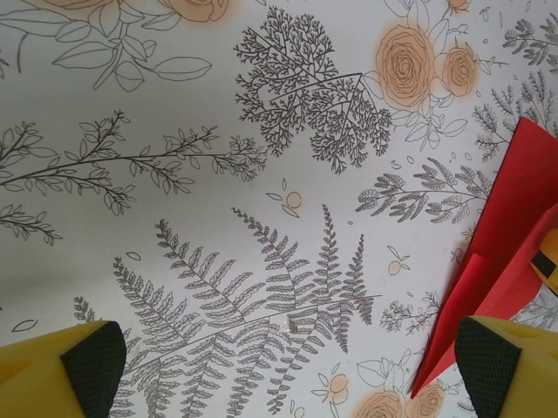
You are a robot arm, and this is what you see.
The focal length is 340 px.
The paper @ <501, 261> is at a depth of 22.0 centimetres.
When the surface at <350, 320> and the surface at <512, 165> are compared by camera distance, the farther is the surface at <512, 165>.
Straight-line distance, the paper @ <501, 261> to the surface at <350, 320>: 12.1 centimetres.
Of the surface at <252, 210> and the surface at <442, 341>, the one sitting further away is the surface at <442, 341>.
